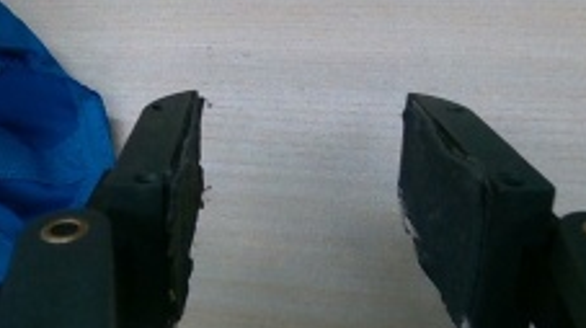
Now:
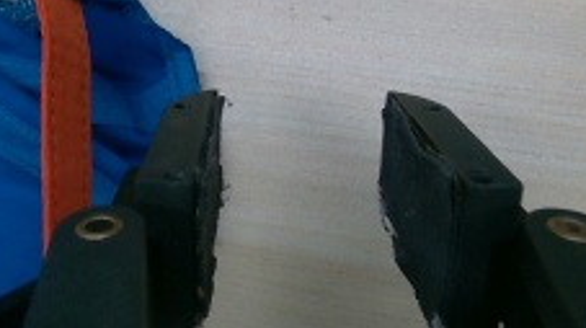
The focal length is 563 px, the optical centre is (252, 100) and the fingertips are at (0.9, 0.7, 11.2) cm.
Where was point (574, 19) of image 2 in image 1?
[507, 30]
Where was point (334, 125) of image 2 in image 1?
[254, 164]
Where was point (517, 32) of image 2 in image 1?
[447, 49]
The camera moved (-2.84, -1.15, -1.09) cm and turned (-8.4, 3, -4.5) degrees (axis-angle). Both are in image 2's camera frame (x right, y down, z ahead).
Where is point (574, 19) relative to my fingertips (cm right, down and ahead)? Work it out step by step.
In image 1: (507, 30)
Lens distortion: small
With the camera's turn undone = (507, 30) rotated by (8.4, -3, 4.5) degrees = (486, -34)
Shift in x = 486 - 574 = -88 px
Pixels from centre = 486 - 252 = 234 px
Depth = (focal length * move right - pixels from centre * move ahead) / shift = (563 * (-2.84) - 234 * (-1.09)) / (-88) = (-1598.92 - (-255.06)) / (-88) = -1343.86 / (-88) = 15.3 cm
Right of the camera = (x - centre x) * depth / focal length = (574 - 252) * 15.3 / 563 = 8.8 cm
Down from the camera = (y - centre y) * depth / focal length = (19 - 100) * 15.3 / 563 = -2.2 cm
Offset = (right, down, depth) - fingertips = (8.8, -2.2, 15.3) - (0.9, 0.7, 11.2) = (7.9, -2.9, 4.1) cm
Between the fingers? no
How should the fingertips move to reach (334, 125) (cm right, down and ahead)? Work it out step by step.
In image 1: (254, 164)
Lens distortion: small
With the camera's turn undone = (254, 164) rotated by (8.4, -3, 4.5) degrees = (223, 80)
Shift in x = 223 - 334 = -111 px
Pixels from centre = 223 - 252 = -29 px
Depth = (focal length * move right - pixels from centre * move ahead) / shift = (563 * (-2.84) - (-29) * (-1.09)) / (-111) = (-1598.92 - 31.61) / (-111) = -1630.53 / (-111) = 14.7 cm
Right of the camera = (x - centre x) * depth / focal length = (334 - 252) * 14.7 / 563 = 2.1 cm
Down from the camera = (y - centre y) * depth / focal length = (125 - 100) * 14.7 / 563 = 0.7 cm
Offset = (right, down, depth) - fingertips = (2.1, 0.7, 14.7) - (0.9, 0.7, 11.2) = (1.2, 0.0, 3.5) cm
Between the fingers? no
